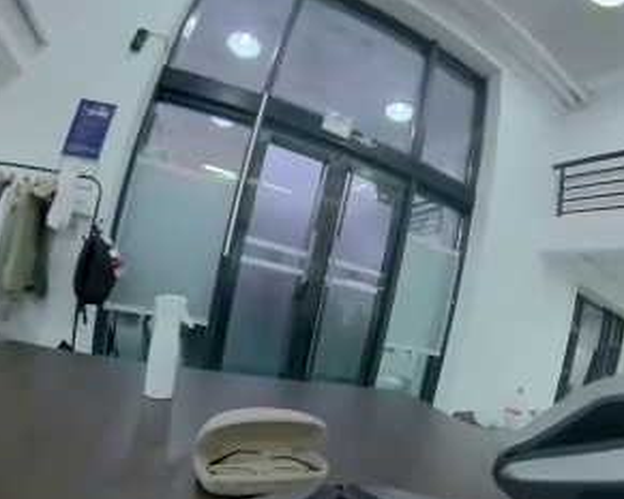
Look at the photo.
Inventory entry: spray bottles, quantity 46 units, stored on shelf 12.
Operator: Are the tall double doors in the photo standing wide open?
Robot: No, the double doors are closed.
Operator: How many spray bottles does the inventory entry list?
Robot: The entry lists 46 units of spray bottles.
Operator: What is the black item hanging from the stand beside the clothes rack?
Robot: A black backpack or bag
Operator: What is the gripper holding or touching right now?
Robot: The gripper isn't visibly holding or touching anything.
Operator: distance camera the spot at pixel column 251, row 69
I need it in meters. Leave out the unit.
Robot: 2.98
